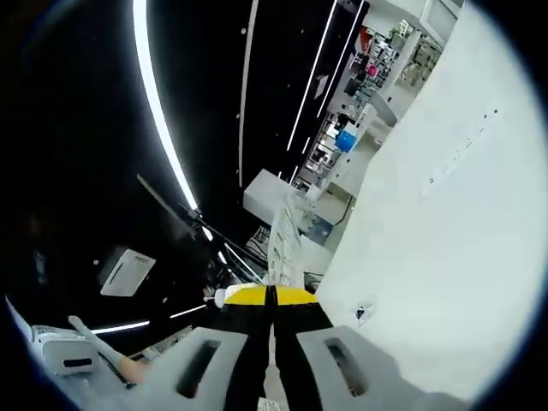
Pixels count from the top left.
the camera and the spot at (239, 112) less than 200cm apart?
no
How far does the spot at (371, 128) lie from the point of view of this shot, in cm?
235.4cm
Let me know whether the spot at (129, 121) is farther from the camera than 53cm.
yes
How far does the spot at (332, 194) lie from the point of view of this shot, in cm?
351.4cm
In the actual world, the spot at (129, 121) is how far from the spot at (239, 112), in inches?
75.3in
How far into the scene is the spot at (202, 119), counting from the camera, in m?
2.213m
